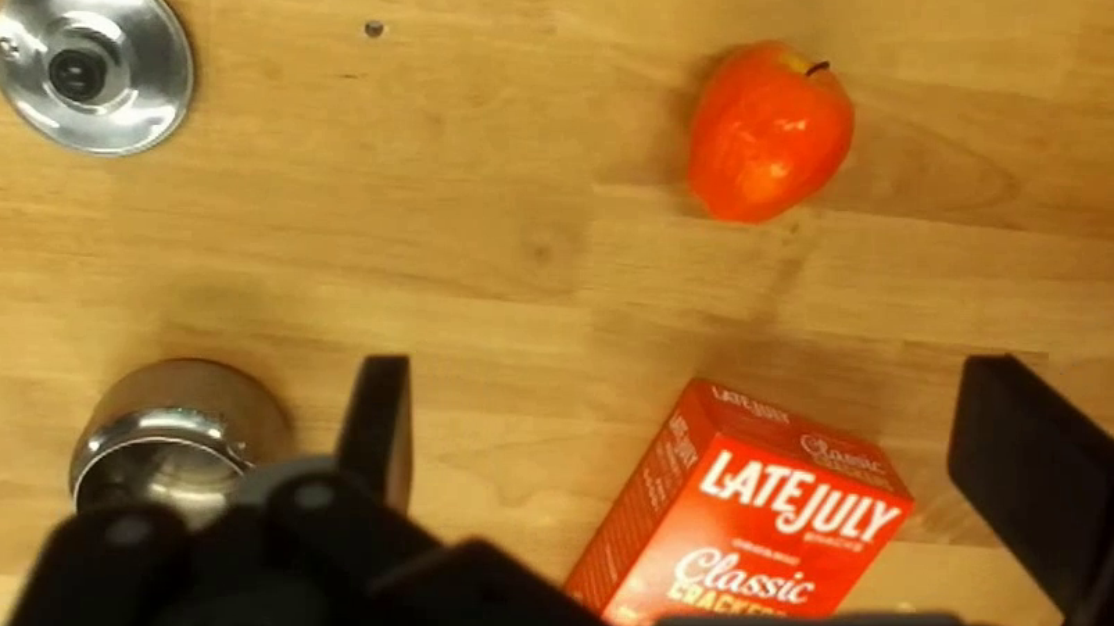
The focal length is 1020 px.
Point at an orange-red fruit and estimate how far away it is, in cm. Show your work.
Location: (770, 133)
Endpoints: (767, 220), (773, 41)
Span in the image = √((773 - 767)² + (220 - 41)²) = 179 px
Real span ≈ 8.5 cm
Distance from the camera = focal length × real span / span in the image = 1020 × 8.5 / 179 = 48.4 cm
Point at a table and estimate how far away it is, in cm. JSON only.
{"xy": [450, 233], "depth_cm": 55.3}
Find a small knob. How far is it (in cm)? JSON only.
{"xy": [76, 72], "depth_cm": 47.2}
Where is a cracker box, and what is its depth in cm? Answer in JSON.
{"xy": [752, 511], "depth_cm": 57.5}
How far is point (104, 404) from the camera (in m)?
0.556
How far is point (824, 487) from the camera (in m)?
0.572
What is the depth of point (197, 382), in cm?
55.4
